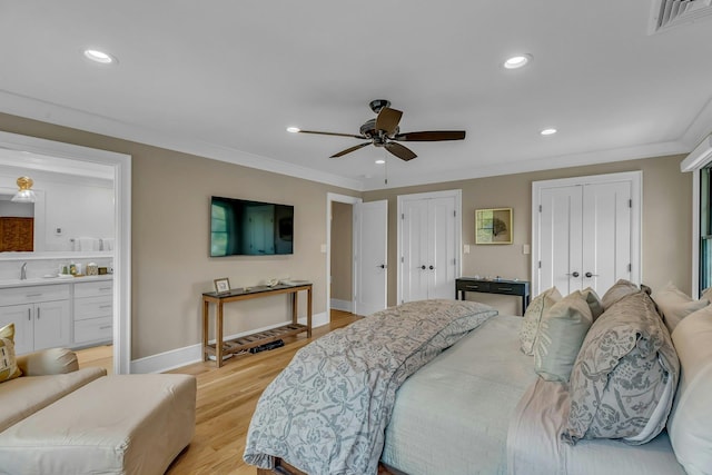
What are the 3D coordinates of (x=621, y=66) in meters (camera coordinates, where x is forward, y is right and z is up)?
(2.06, 1.64, 1.06)

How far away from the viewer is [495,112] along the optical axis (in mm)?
2816

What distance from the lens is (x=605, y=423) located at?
3.54 feet

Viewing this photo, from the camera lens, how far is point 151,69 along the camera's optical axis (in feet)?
7.00

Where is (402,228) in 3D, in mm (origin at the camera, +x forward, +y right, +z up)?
(5555, 768, 148)

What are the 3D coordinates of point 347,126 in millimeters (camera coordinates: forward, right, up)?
(3100, -77, 1033)

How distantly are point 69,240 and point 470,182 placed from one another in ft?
18.3

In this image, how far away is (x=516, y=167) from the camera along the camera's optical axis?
452cm

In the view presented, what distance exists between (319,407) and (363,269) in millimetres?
4558

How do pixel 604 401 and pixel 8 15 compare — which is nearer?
pixel 604 401

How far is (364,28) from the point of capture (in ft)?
5.63

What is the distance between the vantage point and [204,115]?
9.52 feet

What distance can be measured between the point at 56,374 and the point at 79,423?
30.9 inches

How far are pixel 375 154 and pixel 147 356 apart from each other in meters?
3.30

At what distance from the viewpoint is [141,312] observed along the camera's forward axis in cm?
327

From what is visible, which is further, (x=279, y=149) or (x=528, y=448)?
(x=279, y=149)

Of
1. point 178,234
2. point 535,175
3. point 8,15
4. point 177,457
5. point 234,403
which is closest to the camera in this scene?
point 8,15

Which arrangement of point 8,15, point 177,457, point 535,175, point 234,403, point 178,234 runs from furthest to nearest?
point 535,175
point 178,234
point 234,403
point 177,457
point 8,15

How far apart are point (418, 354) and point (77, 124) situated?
333cm

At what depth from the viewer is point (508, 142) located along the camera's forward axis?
3652mm

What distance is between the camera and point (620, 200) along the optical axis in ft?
12.8

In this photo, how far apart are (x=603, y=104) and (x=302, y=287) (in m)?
3.69

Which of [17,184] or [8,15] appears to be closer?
[8,15]
